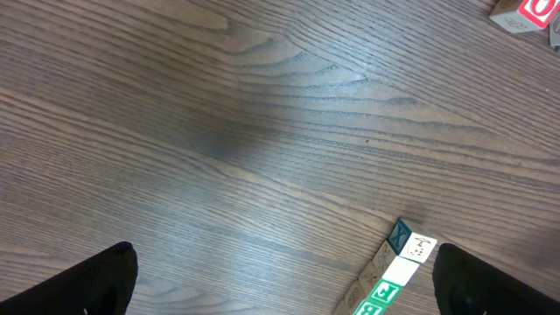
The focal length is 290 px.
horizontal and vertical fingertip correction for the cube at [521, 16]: Right: 0.193 m / up: 0.075 m.
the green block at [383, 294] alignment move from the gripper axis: Right: 0.110 m / down: 0.192 m.
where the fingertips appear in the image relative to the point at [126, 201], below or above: Below.
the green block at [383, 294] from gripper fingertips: 0.260 m.
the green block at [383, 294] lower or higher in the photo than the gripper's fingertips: Lower.
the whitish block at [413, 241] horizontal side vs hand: Right.
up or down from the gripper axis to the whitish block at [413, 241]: Down.
